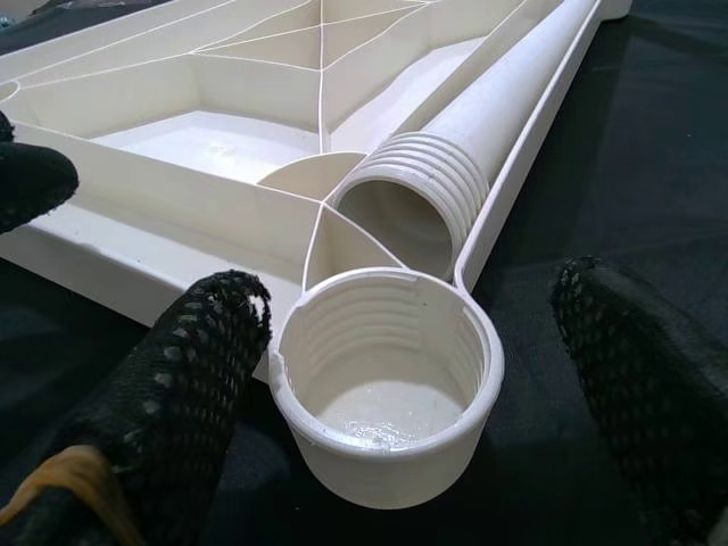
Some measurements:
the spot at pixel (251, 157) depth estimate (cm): 28.8
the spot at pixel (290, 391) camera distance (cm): 10.5
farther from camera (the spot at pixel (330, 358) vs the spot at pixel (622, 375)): spot at pixel (330, 358)
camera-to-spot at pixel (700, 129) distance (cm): 27.9
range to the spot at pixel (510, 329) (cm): 17.0
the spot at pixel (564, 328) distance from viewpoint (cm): 9.3
